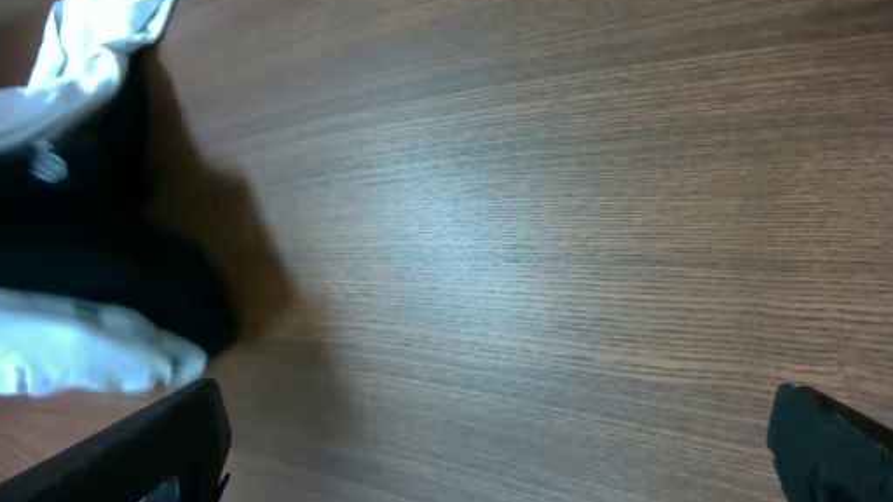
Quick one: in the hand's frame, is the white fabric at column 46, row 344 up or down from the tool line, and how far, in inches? You'd move 5.8 inches down.
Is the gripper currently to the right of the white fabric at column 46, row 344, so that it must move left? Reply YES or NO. YES
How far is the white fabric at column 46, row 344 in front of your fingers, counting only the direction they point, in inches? About 7.8 inches, forward only.
